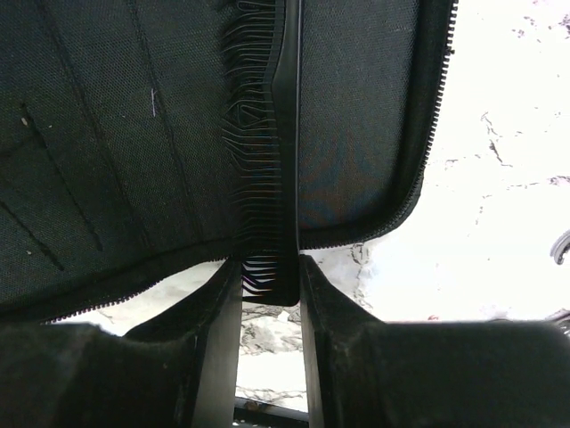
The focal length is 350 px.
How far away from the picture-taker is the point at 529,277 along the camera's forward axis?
180mm

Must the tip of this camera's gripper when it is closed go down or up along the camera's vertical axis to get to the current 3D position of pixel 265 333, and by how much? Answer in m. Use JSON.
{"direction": "down", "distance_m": 0.041}

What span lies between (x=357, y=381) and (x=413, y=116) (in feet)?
0.33

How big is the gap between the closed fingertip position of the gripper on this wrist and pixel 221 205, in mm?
37

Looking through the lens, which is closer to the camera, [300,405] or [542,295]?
[542,295]

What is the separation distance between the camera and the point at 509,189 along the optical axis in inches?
5.79

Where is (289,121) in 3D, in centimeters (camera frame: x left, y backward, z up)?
(-0.1, -11.2, 3.0)

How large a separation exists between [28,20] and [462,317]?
22.1cm

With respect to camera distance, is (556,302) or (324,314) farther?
(556,302)

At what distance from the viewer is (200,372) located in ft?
0.22

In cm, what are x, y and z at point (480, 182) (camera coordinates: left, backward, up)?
(-8.0, -14.3, 1.4)

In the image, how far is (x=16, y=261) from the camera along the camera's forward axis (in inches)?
4.99

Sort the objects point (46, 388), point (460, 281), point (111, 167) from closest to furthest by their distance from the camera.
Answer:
point (46, 388) < point (111, 167) < point (460, 281)

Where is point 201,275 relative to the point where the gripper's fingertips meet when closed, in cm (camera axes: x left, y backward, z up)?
(3.1, -0.4, -0.6)

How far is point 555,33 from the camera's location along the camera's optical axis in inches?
4.48

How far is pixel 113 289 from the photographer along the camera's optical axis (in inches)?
5.43

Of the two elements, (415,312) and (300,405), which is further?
(300,405)

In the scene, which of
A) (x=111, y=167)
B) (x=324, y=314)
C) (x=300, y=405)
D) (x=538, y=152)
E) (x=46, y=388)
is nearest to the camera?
(x=46, y=388)

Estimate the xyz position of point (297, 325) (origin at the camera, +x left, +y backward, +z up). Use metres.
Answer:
(-0.005, -0.180, -0.056)

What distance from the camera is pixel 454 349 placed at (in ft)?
0.10

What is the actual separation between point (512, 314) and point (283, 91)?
0.18 metres

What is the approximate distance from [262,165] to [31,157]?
74 mm

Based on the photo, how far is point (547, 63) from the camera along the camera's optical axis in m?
0.12

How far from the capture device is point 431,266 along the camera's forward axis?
167mm

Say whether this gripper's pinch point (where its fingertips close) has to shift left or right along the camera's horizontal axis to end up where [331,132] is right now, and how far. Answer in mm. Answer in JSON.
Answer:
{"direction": "right", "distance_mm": 21}

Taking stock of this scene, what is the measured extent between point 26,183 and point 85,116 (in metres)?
0.03

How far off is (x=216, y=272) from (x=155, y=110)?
5.6cm
